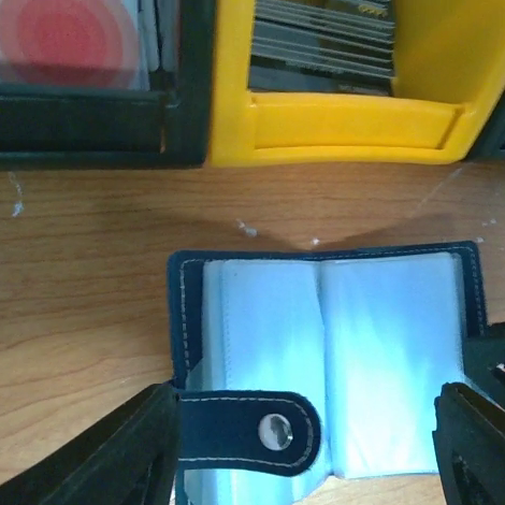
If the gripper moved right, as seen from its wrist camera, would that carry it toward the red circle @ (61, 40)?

no

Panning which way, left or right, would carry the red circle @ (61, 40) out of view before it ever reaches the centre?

right

